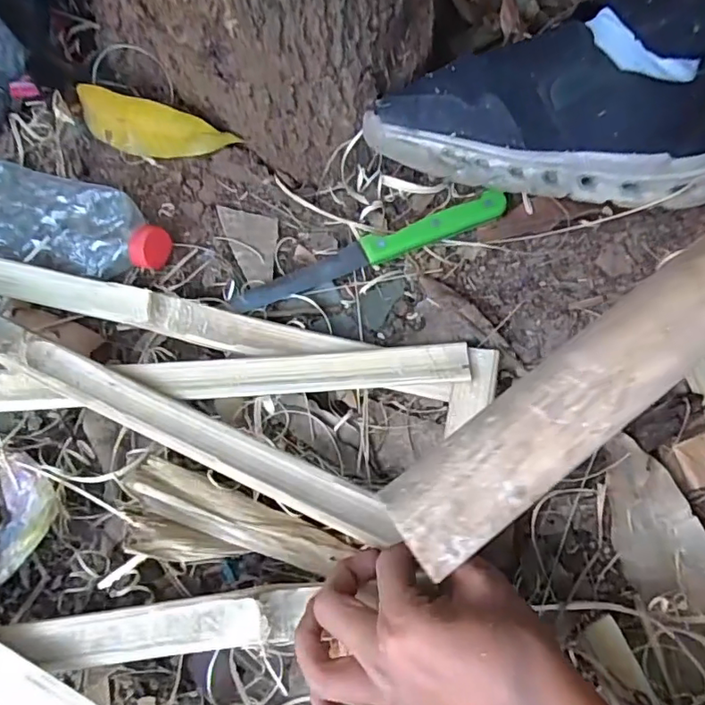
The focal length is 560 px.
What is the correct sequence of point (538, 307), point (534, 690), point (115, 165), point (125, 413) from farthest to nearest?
1. point (115, 165)
2. point (538, 307)
3. point (125, 413)
4. point (534, 690)

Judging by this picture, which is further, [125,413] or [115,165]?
[115,165]

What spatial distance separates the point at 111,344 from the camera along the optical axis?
0.413 meters

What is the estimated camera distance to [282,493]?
33.8 centimetres

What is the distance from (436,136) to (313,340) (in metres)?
0.160

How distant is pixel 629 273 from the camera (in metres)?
0.411

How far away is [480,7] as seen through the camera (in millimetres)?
518

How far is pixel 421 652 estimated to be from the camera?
9.81 inches

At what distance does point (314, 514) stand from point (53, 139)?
38.8 cm

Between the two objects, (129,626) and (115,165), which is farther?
(115,165)

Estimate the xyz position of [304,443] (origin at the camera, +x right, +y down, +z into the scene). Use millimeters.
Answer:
(-33, 62, 382)

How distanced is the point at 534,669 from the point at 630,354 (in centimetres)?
14.2

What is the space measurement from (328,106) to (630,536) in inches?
13.30

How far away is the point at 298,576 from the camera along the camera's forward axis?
0.355 m

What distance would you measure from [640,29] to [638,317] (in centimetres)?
24.7

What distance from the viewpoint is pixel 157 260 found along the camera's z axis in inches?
16.38

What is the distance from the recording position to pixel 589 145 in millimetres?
378

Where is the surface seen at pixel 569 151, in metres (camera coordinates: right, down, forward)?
(0.148, -0.137, 0.380)

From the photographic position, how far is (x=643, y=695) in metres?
0.283

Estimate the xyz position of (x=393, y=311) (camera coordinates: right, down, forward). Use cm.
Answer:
(3.1, -3.1, 41.3)

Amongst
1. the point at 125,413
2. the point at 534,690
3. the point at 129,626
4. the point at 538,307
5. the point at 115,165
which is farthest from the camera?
the point at 115,165

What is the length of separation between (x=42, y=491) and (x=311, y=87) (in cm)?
31.9

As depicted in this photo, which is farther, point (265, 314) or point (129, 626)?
point (265, 314)
